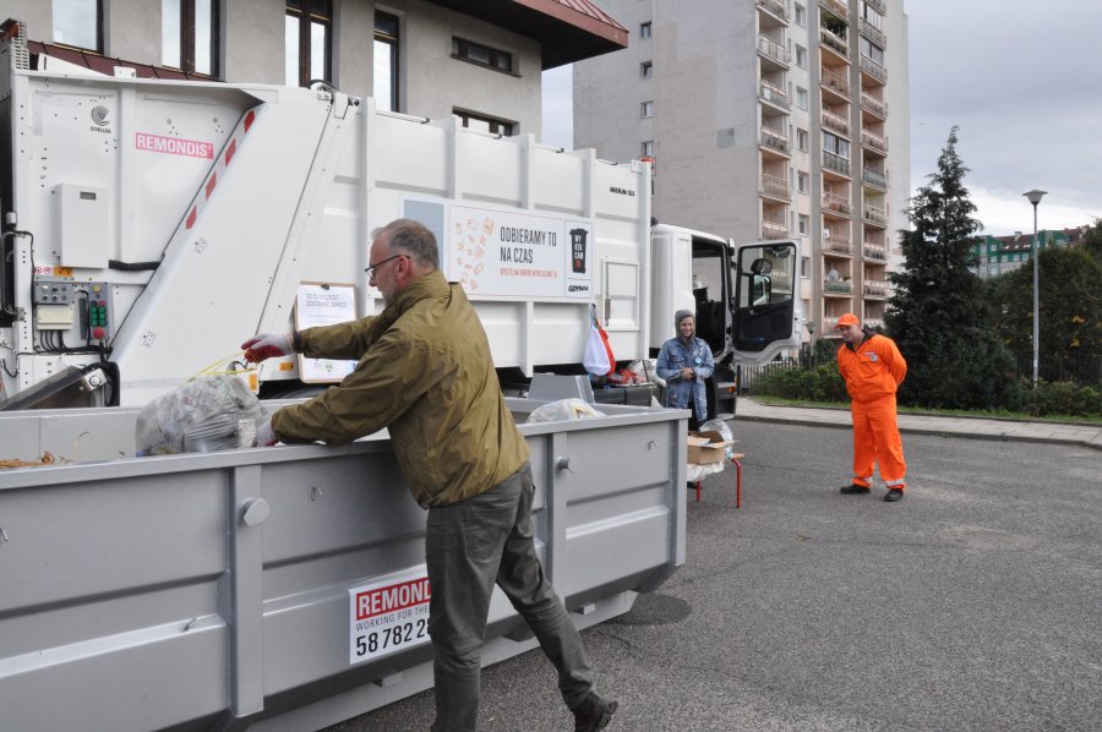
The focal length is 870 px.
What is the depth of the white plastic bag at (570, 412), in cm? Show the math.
Endpoints: (526, 420), (603, 413)
True size ~ 32.9 cm
Apparent size = sqrt((603 - 526)**2 + (420 - 413)**2) = 77 px
Depth = focal length * true size / apparent size = 870 * 32.9 / 77 = 371.7 cm
